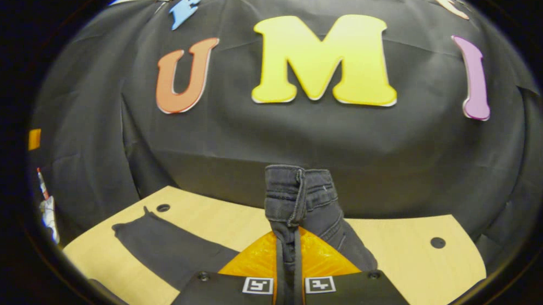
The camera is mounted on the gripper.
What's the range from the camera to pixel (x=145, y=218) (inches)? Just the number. 16.9
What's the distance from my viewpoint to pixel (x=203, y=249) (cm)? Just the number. 34.3
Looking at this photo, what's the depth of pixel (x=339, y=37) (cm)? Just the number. 33.0
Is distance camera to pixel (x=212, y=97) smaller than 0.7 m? Yes
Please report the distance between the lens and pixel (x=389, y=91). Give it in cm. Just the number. 32.4
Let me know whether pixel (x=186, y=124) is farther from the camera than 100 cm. No
